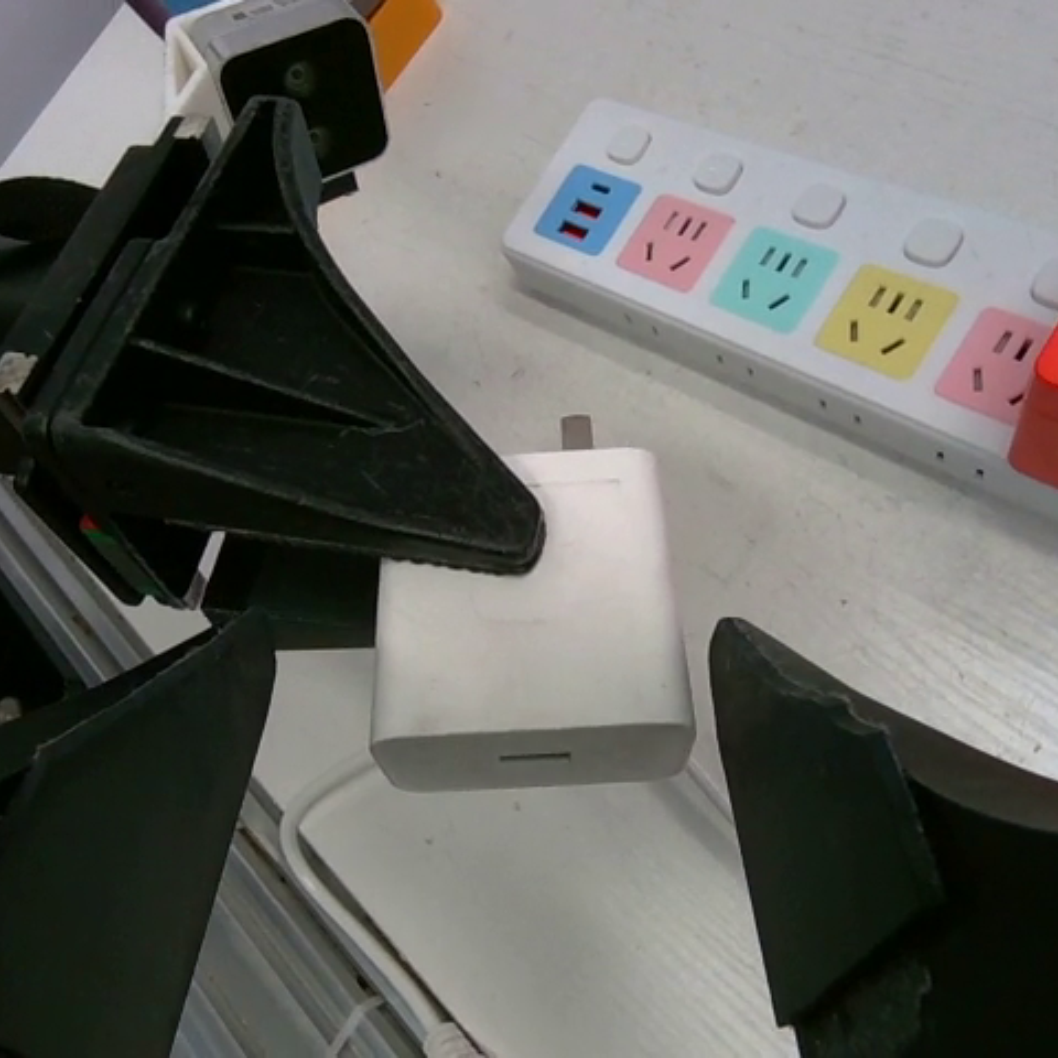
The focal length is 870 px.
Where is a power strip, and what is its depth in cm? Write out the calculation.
Location: (884, 309)
Edges: (857, 439), (959, 205)
Span in pixels = √((959 - 857)² + (439 - 205)²) = 255 px
Real span ≈ 8.3 cm
Depth = focal length × real span / span in pixels = 870 × 8.3 / 255 = 28.3 cm
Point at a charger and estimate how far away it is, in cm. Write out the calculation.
Location: (541, 677)
Edges: (377, 628), (677, 611)
Span in pixels = √((677 - 377)² + (628 - 611)²) = 300 px
Real span ≈ 5.1 cm
Depth = focal length × real span / span in pixels = 870 × 5.1 / 300 = 14.8 cm
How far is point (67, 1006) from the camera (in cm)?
8.6
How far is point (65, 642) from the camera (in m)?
0.428
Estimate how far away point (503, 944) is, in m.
0.302
